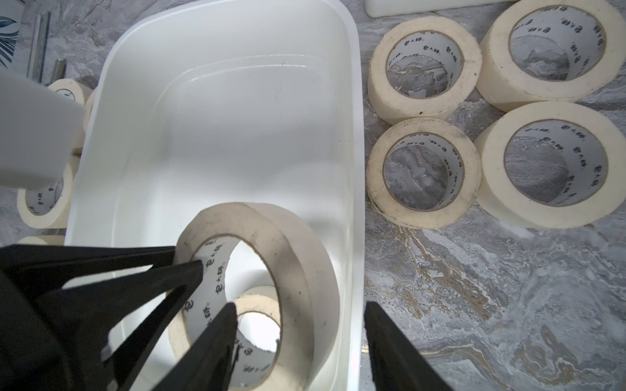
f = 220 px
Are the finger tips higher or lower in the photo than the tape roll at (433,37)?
Lower

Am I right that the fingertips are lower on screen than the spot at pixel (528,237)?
Yes

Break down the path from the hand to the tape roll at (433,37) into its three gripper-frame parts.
Right by 15.5 cm; up by 12.5 cm; forward by 25.2 cm

